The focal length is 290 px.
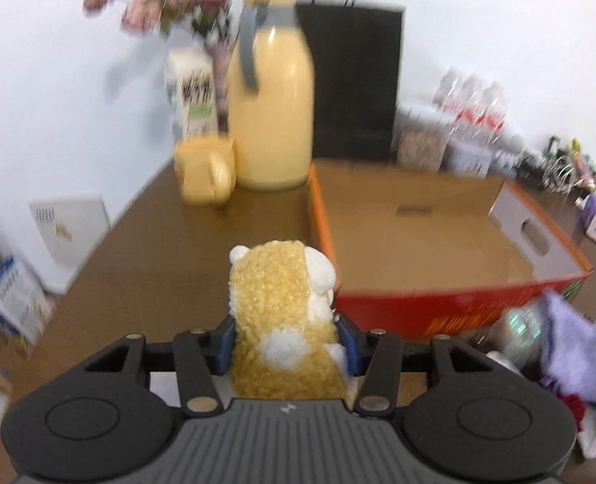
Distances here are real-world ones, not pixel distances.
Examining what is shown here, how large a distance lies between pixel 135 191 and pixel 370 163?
2.129 ft

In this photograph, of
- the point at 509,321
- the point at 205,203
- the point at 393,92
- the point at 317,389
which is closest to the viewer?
the point at 317,389

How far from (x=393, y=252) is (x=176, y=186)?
0.361 m

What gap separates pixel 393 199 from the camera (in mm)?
406

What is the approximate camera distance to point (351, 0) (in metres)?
0.463

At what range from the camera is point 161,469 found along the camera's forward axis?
0.117 ft

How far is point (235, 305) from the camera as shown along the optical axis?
0.131 m

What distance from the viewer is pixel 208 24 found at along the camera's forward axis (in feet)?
1.355

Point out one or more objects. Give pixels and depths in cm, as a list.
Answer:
- curly yellow-and-white plush toy (284,309): 12.2 cm

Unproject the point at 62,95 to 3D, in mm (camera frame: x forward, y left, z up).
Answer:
(562, 670, 425)

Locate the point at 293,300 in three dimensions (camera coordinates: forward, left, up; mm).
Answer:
(125, 2, -25)

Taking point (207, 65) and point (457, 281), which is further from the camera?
point (207, 65)

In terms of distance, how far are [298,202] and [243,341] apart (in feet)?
1.082

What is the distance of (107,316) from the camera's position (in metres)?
0.250

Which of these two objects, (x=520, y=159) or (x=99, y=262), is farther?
(x=520, y=159)

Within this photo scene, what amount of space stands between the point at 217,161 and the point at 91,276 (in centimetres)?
22.6

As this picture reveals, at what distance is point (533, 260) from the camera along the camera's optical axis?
12.68 inches

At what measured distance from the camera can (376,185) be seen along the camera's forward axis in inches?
15.41
